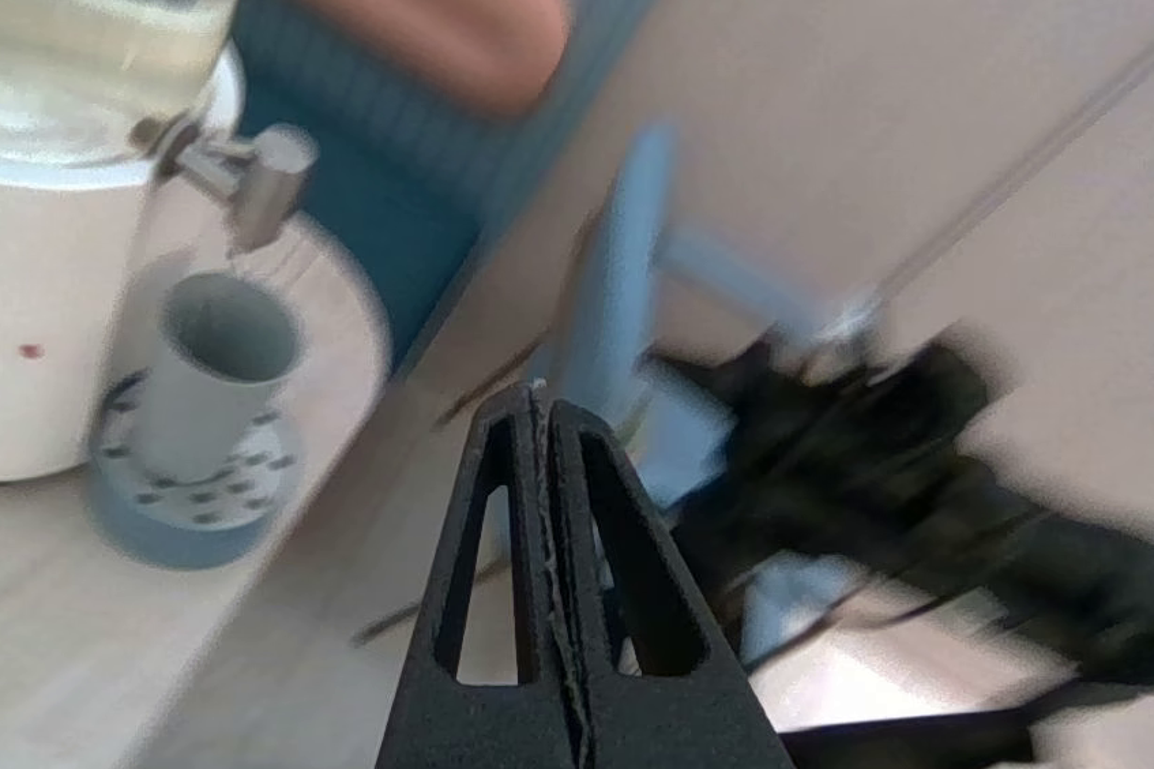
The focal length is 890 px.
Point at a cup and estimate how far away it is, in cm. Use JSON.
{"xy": [199, 423], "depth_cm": 47.3}
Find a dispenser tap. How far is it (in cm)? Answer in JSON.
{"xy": [248, 171], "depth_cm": 40.7}
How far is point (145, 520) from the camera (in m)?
0.521
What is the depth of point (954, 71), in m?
1.127
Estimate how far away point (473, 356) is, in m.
1.674
